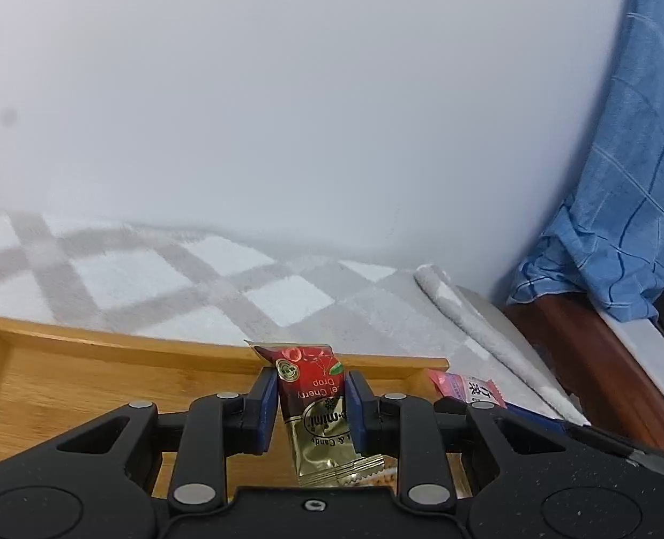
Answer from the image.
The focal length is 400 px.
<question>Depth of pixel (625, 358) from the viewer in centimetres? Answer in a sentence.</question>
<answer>Looking through the camera, pixel (625, 358) is about 48.6 centimeters away.</answer>
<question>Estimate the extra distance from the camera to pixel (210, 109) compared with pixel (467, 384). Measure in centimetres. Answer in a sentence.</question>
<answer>The range offset of pixel (210, 109) beyond pixel (467, 384) is 15.7 centimeters.</answer>
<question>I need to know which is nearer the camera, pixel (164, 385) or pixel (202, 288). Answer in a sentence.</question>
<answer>Depth-wise, of pixel (164, 385) and pixel (202, 288), the nearer is pixel (164, 385).</answer>
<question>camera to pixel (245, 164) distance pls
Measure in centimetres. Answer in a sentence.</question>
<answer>From the lens, pixel (245, 164) is about 41.9 centimeters away.</answer>
